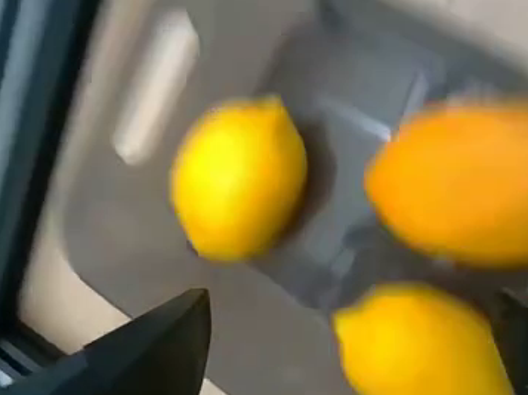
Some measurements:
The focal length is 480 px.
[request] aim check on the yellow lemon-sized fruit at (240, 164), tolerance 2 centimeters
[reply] No.
